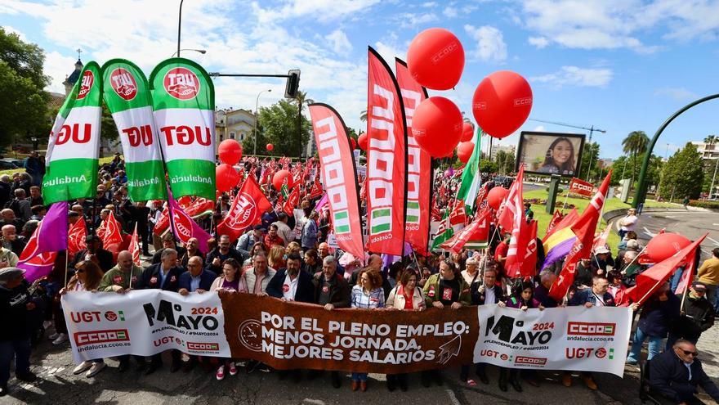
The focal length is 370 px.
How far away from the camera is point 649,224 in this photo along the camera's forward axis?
25.4 metres

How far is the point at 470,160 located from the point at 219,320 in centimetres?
597

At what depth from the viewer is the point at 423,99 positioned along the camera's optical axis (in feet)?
20.4

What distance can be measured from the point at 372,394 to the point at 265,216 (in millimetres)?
6422

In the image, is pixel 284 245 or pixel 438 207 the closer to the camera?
pixel 284 245

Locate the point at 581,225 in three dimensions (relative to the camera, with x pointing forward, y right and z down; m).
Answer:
(6.02, 3.64, 0.38)

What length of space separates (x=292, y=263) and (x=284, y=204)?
286 inches

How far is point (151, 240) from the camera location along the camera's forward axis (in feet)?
38.4

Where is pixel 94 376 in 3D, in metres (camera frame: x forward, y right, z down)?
(4.91, -3.55, 2.33)

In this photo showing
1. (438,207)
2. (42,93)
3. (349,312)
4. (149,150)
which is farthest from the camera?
(42,93)

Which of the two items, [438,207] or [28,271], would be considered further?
[438,207]

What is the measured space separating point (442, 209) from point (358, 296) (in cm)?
1179

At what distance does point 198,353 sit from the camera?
498cm

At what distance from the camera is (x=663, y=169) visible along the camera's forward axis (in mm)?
57688

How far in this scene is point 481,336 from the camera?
5.00 meters

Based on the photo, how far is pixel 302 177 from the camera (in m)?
16.4

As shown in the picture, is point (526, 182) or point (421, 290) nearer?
point (421, 290)

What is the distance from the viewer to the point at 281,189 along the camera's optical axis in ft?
45.4

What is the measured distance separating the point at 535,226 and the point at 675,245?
2.14m

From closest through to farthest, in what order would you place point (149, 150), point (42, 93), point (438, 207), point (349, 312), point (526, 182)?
point (349, 312), point (149, 150), point (438, 207), point (42, 93), point (526, 182)

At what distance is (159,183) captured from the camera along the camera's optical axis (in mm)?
5730

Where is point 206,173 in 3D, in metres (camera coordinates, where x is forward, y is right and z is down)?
(5.76, -2.40, -0.45)

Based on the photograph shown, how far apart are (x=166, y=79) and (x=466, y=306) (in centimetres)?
551
